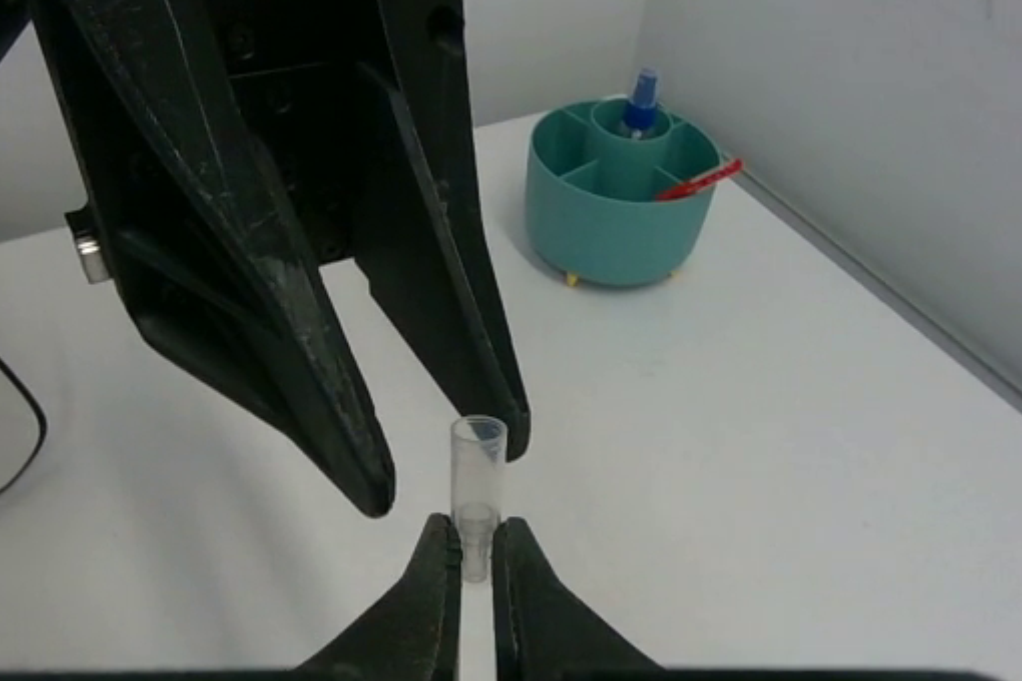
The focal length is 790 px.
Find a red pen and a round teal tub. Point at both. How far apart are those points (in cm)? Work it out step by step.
Red pen: pixel (700, 181), depth ≈ 56.6 cm
Round teal tub: pixel (614, 235), depth ≈ 58.8 cm
Gap in the image plane ≈ 6.8 cm
Depth gap = 58.8 − 56.6 = 2.2 cm
Straight-line distance = √(gap in the image plane² + depth gap²) = √(6.8² + 2.2²) = 7.1 cm
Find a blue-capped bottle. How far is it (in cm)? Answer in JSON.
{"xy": [644, 99], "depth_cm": 57.1}
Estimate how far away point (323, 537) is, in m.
0.47
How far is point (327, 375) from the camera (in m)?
0.14
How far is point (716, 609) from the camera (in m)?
0.46
